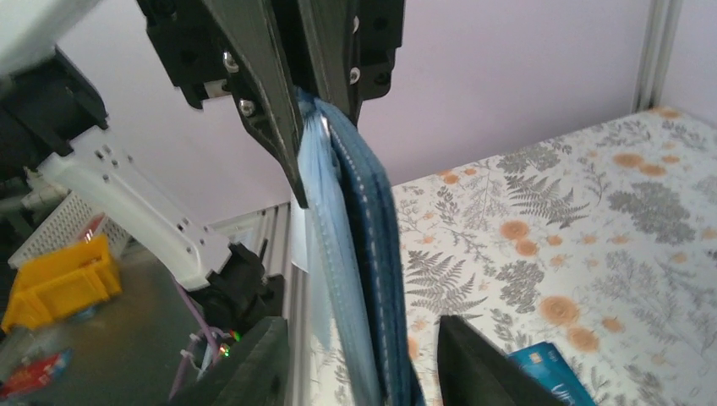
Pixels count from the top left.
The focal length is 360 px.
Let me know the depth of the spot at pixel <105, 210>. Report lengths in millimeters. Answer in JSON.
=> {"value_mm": 357}
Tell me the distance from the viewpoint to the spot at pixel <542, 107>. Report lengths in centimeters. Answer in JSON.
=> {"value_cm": 69.6}
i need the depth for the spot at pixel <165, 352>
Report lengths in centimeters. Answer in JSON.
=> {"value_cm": 55.5}
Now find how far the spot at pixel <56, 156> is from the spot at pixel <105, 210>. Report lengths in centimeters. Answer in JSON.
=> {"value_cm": 6.4}
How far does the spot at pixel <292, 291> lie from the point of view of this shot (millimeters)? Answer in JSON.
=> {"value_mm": 585}
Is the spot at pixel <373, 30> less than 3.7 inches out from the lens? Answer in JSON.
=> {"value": false}
